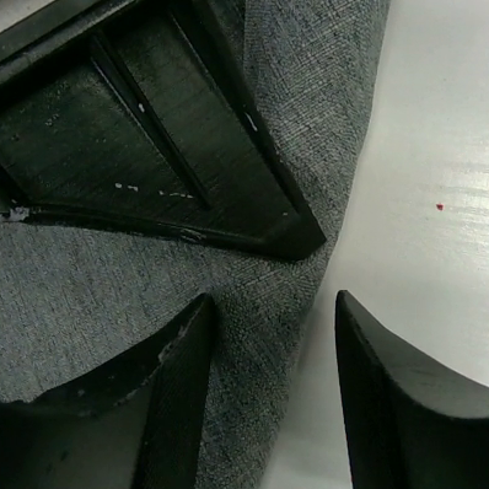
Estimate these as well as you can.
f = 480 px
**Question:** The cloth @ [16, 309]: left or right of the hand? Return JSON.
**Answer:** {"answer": "left"}

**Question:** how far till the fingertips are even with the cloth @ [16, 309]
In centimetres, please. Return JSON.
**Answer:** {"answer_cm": 2.9}

